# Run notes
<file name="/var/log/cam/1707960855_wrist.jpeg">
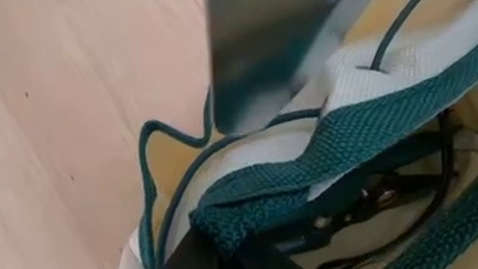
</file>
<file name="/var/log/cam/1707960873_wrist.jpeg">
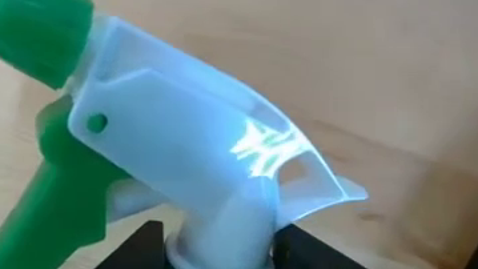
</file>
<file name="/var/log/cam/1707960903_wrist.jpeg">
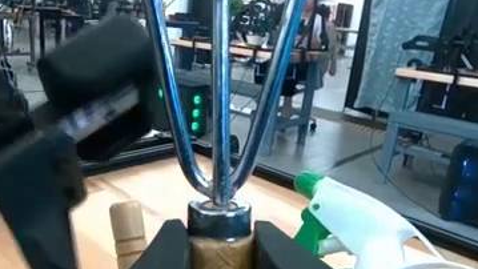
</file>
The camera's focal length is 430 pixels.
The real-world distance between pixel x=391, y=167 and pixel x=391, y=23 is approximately 154.6 cm.
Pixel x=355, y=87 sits 474.6 cm from the camera.
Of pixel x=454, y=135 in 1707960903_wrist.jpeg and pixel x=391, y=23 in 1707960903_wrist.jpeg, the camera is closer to pixel x=454, y=135 in 1707960903_wrist.jpeg.
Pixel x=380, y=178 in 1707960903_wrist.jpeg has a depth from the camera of 338.3 cm.
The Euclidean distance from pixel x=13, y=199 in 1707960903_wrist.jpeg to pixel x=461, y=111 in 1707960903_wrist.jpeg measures 333.3 cm.
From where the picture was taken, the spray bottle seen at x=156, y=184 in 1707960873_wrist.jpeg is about 8.7 cm away.
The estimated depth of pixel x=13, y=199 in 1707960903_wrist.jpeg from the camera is 13.0 cm.
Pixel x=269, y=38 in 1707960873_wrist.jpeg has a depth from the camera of 17.1 cm.
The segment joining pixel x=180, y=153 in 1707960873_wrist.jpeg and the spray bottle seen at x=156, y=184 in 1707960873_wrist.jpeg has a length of 0.8 cm.
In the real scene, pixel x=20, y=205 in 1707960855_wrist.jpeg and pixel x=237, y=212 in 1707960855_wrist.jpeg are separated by 15.7 cm, point to point.
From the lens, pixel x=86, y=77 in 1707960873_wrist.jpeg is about 8.2 cm away.
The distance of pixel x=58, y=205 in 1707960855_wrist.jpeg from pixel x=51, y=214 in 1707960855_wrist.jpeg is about 0.6 cm.
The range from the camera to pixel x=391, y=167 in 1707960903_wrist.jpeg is 357.2 cm.
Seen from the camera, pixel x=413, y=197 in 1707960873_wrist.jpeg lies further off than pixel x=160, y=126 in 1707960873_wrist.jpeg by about 10.9 cm.
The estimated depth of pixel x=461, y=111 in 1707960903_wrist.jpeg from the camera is 308.9 cm.
